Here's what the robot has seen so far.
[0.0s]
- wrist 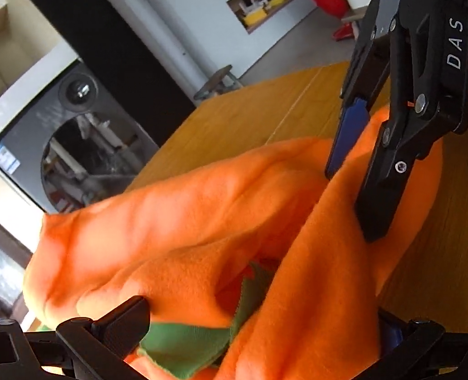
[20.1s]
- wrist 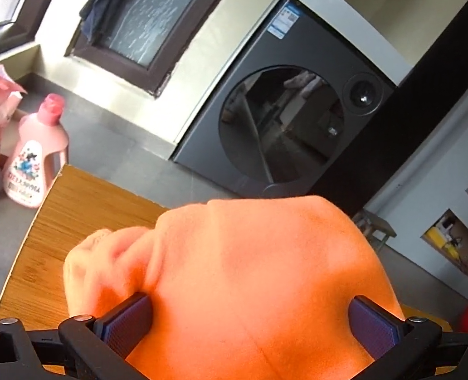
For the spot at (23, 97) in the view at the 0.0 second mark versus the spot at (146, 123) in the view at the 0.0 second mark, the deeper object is the spot at (146, 123) in the view at the 0.0 second mark.
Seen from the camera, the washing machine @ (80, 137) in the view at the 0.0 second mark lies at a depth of 4.7 feet.
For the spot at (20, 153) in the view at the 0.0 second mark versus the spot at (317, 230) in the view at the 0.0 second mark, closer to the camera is the spot at (317, 230) in the view at the 0.0 second mark.
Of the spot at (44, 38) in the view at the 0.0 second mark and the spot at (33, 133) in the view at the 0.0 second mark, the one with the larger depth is the spot at (44, 38) in the view at the 0.0 second mark.
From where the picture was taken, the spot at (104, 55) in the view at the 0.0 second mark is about 4.9 feet away.
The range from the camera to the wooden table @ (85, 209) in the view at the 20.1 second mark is 0.7 feet.
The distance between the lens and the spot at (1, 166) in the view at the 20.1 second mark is 2.7 feet.
